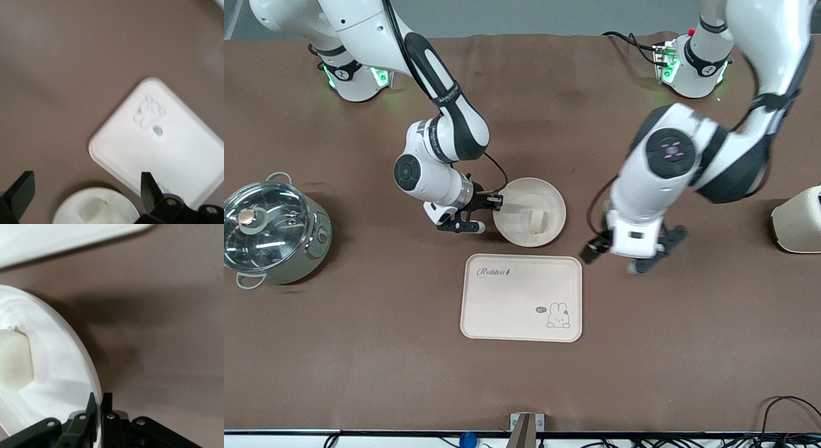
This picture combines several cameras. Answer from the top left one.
(1) how far ahead of the gripper tips is the tray at column 167, row 145 along its axis
Answer in mm.
Solution: 238 millimeters
(2) Where does the tray at column 167, row 145 sit, left or right, with respect to the gripper?
Solution: Right
